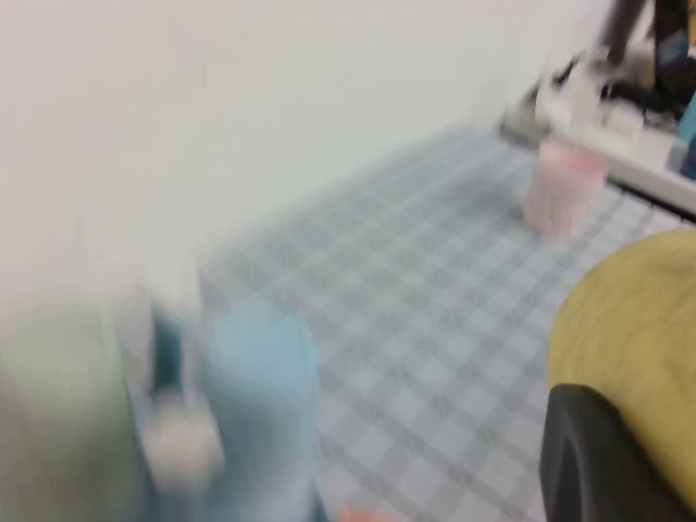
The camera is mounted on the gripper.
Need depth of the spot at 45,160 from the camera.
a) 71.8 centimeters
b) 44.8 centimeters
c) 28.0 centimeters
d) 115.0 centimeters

b) 44.8 centimeters

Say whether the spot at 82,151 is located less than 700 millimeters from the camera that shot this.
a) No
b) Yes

b) Yes

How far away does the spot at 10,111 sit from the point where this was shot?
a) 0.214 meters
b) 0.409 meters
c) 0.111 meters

b) 0.409 meters

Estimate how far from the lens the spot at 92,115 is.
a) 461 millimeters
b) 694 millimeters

a) 461 millimeters

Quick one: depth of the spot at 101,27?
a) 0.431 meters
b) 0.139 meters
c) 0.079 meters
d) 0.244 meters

a) 0.431 meters

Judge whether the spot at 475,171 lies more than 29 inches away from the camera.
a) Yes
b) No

a) Yes

